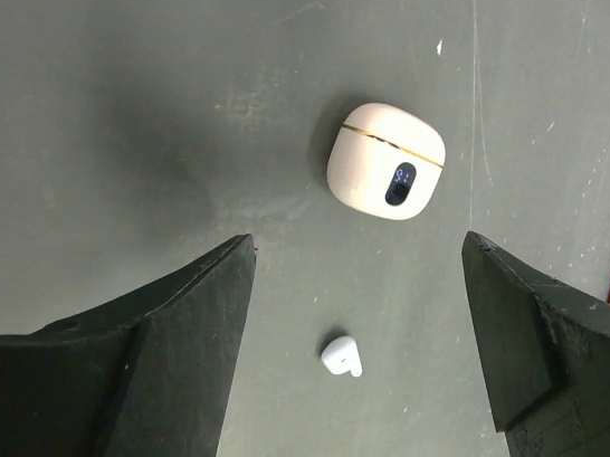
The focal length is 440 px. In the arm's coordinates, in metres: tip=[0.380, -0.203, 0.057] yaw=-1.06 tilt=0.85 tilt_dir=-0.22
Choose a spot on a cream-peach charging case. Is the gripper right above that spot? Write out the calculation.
Cream-peach charging case: at (387, 160)
Where the gripper would land: (297, 213)
Gap right in the image ≈ 0.027 m
Gap up in the image ≈ 0.022 m
Image right, in the arm's axes = (cos(yaw), sin(yaw)) = (cos(-1.06), sin(-1.06)) = (0.489, -0.872)
Image up, in the arm's axes = (-sin(yaw), cos(yaw)) = (0.872, 0.489)
Move = gap right × image right + gap up × image up = 0.027 × (0.489, -0.872) + 0.022 × (0.872, 0.489) = (0.032, -0.013) m
Goal = tip + move = (0.380, -0.203) + (0.032, -0.013) = (0.412, -0.216) m
Distance to move = √(0.032² + (-0.013)²) = 0.035 m
Lined up (within 0.02 m)? 0.035 ≥ 0.02, so no
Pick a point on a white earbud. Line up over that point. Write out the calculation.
White earbud: at (340, 356)
Where the gripper would land: (297, 213)
Gap right in the image ≈ 0.017 m
Gap up in the image ≈ -0.076 m
Image right, in the arm's axes = (cos(yaw), sin(yaw)) = (cos(-1.06), sin(-1.06)) = (0.489, -0.872)
Image up, in the arm's axes = (-sin(yaw), cos(yaw)) = (0.872, 0.489)
Move = gap right × image right + gap up × image up = 0.017 × (0.489, -0.872) + (-0.076) × (0.872, 0.489) = (-0.058, -0.052) m
Goal = tip + move = (0.380, -0.203) + (-0.058, -0.052) = (0.322, -0.255) m
Distance to move = √((-0.058)² + (-0.052)²) = 0.078 m
Lined up already (within 0.02 m)? 0.078 ≥ 0.02, so no
